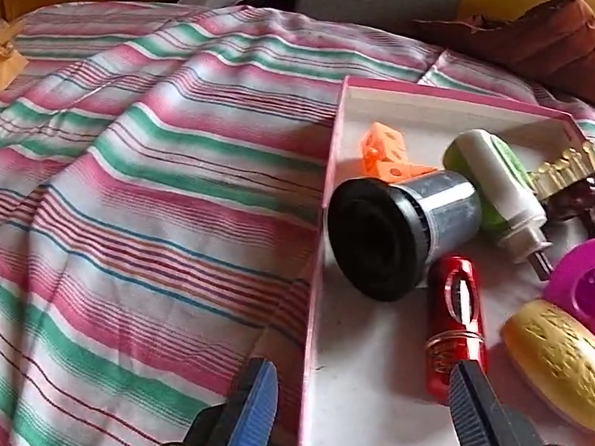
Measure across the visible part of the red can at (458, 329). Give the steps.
Physical span ≈ 2.3 cm
Edges: (428, 329), (482, 329)
Apparent span = 482 - 428 = 54 px
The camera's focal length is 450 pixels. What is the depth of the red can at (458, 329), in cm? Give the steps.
Distance = focal length · physical span / apparent span = 450 · 2.3 / 54 = 19.2 cm
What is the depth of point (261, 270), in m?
0.227
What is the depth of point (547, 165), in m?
0.237
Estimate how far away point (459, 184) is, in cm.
21.9
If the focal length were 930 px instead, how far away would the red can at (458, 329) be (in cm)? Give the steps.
Distance = focal length · physical span / apparent span = 930 · 2.3 / 54 = 39.6 cm
